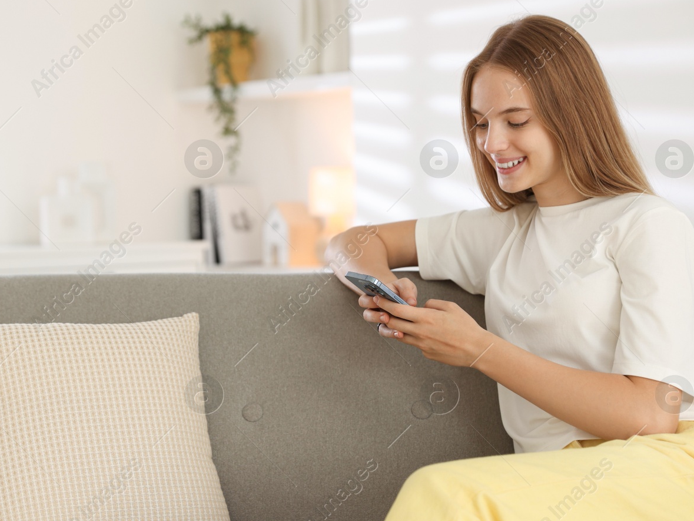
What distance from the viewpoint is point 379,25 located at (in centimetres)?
331

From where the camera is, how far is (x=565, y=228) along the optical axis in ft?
4.42

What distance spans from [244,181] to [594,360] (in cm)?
317

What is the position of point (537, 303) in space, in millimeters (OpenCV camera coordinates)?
(301, 68, 1302)

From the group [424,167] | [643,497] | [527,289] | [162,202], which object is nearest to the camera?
[643,497]

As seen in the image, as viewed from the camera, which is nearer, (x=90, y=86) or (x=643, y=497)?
(x=643, y=497)

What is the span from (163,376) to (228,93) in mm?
2804

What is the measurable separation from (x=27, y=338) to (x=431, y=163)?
212cm

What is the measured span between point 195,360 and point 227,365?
3.2 inches

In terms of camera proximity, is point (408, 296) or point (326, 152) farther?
point (326, 152)

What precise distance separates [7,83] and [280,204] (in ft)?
4.30

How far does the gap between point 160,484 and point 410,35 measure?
236cm

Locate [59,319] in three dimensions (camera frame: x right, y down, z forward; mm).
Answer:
(-536, 110, 1507)

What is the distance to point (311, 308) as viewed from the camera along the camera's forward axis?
153 centimetres

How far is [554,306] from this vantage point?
127cm

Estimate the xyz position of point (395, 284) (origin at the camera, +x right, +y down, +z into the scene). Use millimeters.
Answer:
(85, 43, 1451)

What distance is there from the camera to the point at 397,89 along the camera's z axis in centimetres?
328

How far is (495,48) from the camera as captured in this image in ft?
4.47

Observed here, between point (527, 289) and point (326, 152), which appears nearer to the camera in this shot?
point (527, 289)

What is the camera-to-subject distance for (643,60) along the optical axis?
2776 millimetres

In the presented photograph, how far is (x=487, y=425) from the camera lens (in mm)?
1455

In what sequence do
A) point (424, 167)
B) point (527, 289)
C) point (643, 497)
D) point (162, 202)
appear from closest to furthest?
point (643, 497), point (527, 289), point (424, 167), point (162, 202)

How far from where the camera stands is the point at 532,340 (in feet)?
4.30
